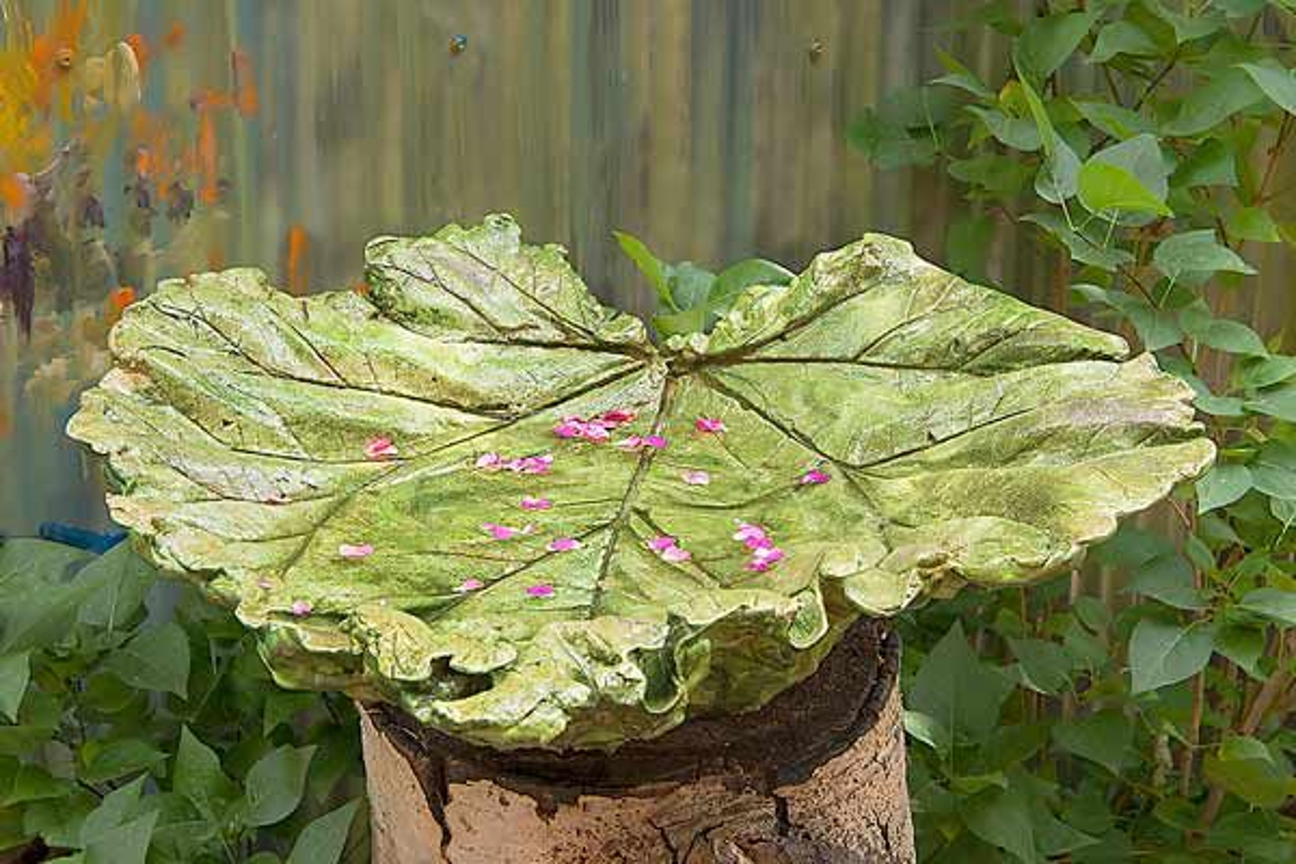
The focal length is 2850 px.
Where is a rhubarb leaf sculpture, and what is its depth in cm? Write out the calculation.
Position in the image: (605, 476)
Edges: (113, 484), (1210, 459)
Size in the image = √((1210 − 113)² + (484 − 459)²) = 1097 px
True size ≈ 61.0 cm
Distance = focal length × true size / size in the image = 2850 × 61.0 / 1097 = 158.5 cm
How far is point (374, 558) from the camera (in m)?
1.51
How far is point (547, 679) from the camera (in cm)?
136.5
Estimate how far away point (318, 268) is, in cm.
203.7
